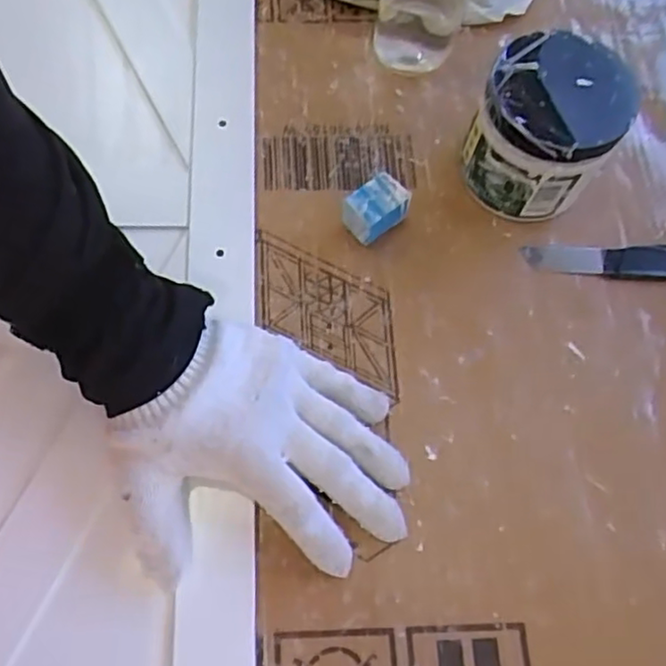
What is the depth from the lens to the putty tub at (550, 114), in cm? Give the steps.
Edge pixels: (600, 42), (478, 202)
Physical span across the view ≈ 12.1 cm
Apparent span = √((600 − 478)² + (202 − 42)²) = 201 px
Focal length ≈ 660 px
Distance = focal length × physical span / apparent span = 660 × 12.1 / 201 = 39.7 cm
